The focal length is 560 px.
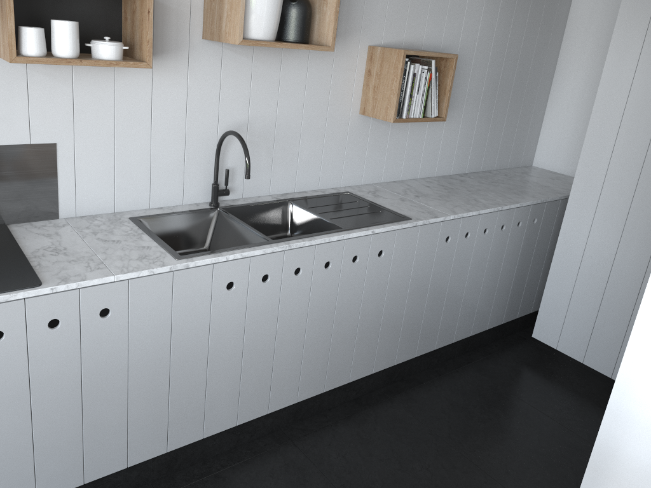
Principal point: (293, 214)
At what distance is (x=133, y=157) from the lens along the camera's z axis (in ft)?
7.45

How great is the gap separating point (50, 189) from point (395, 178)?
6.19ft

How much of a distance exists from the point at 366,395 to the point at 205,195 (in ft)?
4.13

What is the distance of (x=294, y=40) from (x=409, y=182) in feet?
4.17

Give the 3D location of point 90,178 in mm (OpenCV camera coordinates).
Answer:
(-792, -137, 2196)

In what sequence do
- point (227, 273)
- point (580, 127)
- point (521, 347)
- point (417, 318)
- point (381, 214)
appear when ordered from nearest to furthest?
point (227, 273)
point (381, 214)
point (417, 318)
point (521, 347)
point (580, 127)

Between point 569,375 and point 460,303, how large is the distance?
0.76 meters

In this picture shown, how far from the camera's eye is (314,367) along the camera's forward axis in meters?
2.46

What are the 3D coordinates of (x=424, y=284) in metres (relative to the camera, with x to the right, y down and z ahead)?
(0.65, 0.35, 2.76)

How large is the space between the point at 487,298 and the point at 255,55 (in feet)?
6.10

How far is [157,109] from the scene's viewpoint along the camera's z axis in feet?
7.44

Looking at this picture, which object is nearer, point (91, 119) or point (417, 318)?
point (91, 119)

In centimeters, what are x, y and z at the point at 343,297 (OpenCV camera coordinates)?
(22, 36, 243)

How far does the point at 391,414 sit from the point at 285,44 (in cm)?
174

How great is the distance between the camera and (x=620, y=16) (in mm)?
2697

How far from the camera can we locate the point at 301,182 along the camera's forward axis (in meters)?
2.84

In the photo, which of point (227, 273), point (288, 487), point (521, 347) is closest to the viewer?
point (227, 273)

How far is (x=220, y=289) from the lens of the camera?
6.63 ft

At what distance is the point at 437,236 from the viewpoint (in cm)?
269

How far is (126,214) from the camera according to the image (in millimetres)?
2292

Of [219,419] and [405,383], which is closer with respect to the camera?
[219,419]

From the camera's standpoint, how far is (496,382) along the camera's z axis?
2981 millimetres

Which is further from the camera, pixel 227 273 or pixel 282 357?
pixel 282 357
